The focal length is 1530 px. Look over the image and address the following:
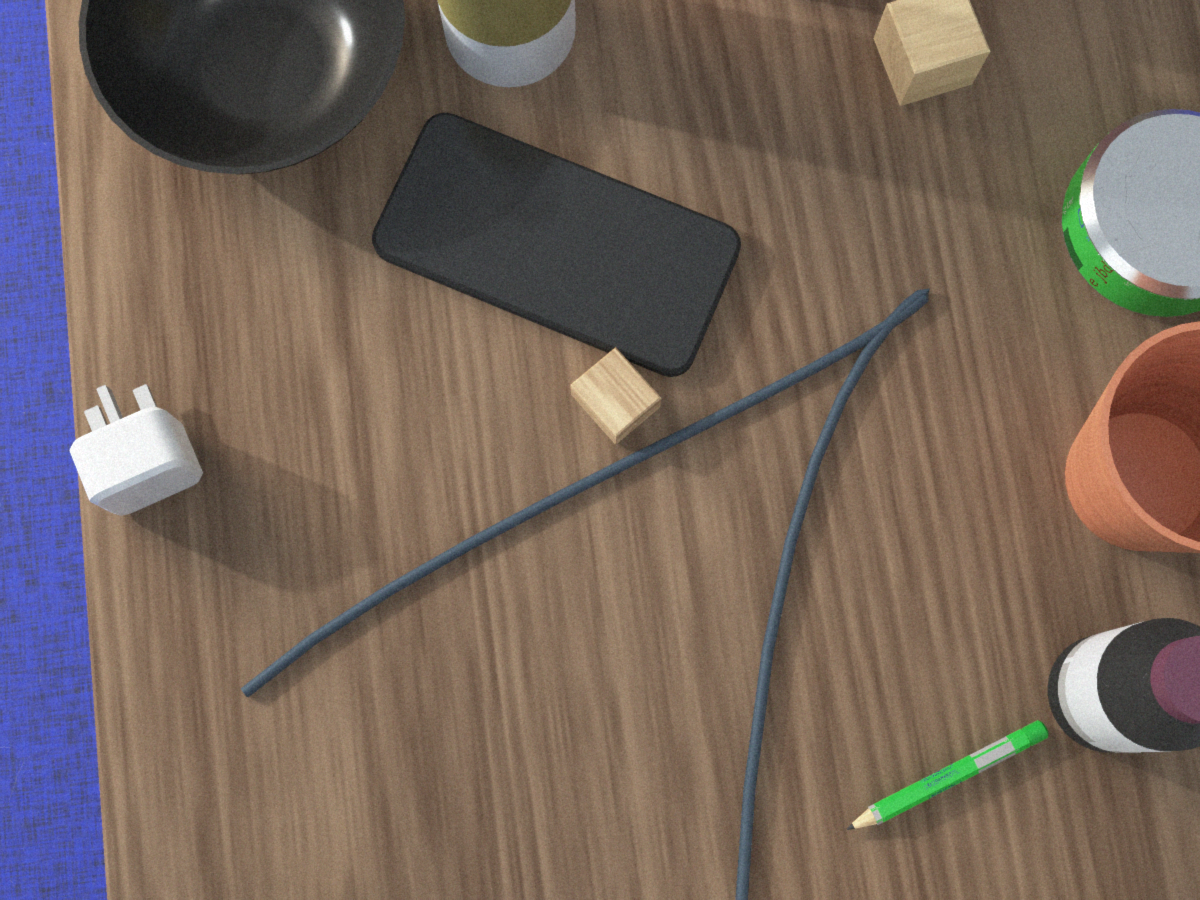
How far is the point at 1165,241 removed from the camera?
2.099 ft

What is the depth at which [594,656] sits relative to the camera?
25.17 inches

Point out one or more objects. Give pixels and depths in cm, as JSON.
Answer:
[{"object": "cube", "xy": [930, 47], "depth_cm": 65.8}]

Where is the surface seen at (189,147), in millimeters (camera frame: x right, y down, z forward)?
(-178, -131, 663)

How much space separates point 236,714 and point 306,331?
6.56 inches

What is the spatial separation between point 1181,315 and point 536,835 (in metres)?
0.35

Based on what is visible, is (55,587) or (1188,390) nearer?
(1188,390)

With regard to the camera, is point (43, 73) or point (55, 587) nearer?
point (55, 587)

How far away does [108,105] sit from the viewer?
644 millimetres

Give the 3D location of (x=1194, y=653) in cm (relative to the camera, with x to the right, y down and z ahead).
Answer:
(20.7, 7.1, 53.3)

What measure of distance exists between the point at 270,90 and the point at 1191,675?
17.91 inches

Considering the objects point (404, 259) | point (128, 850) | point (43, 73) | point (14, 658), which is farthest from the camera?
point (43, 73)

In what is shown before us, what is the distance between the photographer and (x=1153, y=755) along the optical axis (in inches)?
24.85

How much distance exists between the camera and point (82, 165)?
2.242 ft

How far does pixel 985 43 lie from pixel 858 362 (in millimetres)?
148

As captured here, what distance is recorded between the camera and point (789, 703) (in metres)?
0.64

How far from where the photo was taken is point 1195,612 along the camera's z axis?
643 millimetres

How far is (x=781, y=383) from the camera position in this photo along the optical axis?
0.66 m
